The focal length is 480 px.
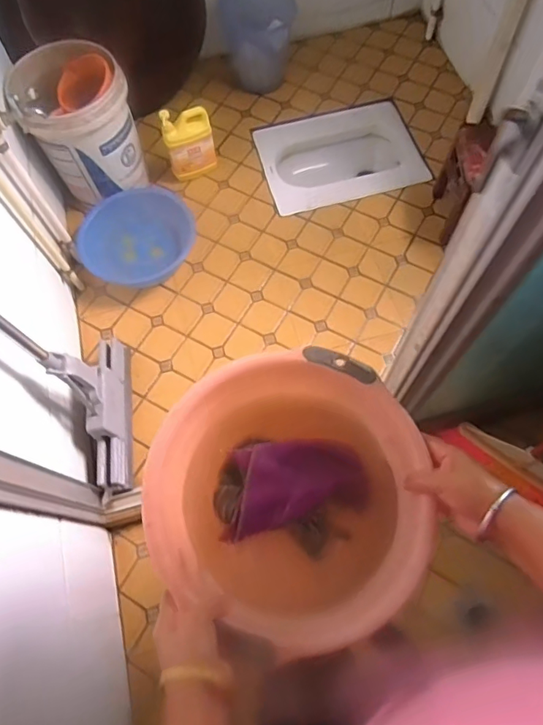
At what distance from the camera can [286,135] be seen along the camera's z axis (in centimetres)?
178.9

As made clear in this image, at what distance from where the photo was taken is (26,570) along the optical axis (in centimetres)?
82.9

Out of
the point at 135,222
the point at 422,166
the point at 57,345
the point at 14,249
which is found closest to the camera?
the point at 14,249

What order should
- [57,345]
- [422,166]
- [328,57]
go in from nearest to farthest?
[57,345]
[422,166]
[328,57]

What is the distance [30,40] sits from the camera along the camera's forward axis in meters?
1.592

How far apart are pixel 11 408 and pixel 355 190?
1270 mm

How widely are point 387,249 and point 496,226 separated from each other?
1.087 m

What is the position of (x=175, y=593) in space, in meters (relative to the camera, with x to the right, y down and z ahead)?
(-0.089, 0.214, 0.444)

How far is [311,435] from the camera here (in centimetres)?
58.0

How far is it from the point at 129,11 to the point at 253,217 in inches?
31.95

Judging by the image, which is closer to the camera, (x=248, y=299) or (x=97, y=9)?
(x=248, y=299)

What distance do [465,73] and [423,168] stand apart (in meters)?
0.448

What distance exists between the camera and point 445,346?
66.3 cm

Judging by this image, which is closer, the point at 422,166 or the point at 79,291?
the point at 79,291

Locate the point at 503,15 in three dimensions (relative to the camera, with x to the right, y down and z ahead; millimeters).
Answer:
(709, -1059, 1466)

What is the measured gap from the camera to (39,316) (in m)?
1.299

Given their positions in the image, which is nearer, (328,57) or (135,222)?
(135,222)

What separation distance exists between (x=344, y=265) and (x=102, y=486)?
93.2 cm

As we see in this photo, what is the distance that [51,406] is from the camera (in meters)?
1.115

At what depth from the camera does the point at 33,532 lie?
34.68 inches

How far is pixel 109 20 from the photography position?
162.5 centimetres

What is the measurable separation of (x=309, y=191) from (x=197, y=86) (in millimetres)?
728

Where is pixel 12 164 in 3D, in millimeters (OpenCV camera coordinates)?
(-647, -494, 1198)
